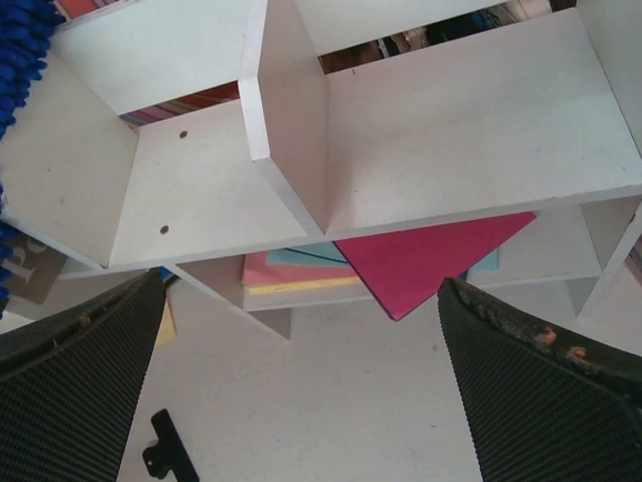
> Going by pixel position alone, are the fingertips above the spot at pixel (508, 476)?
yes
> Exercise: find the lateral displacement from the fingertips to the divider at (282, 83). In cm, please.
left 1.3 cm
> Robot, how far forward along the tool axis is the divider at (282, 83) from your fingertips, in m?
0.139 m
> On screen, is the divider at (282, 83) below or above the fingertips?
above
